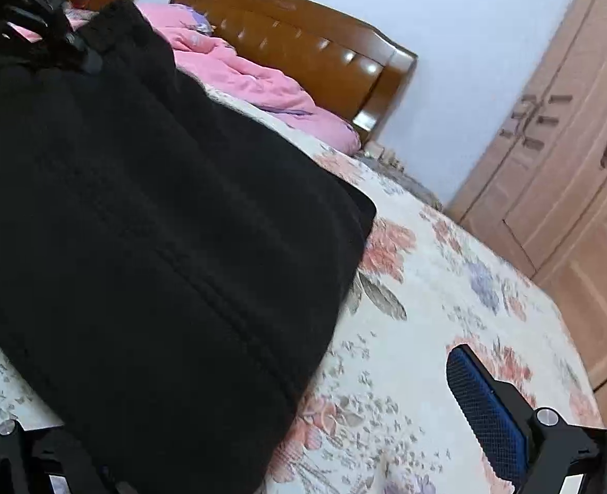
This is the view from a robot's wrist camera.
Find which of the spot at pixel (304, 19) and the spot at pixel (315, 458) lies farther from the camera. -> the spot at pixel (304, 19)
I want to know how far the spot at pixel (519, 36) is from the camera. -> Approximately 1185 mm.
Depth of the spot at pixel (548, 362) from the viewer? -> Its depth is about 334 mm.
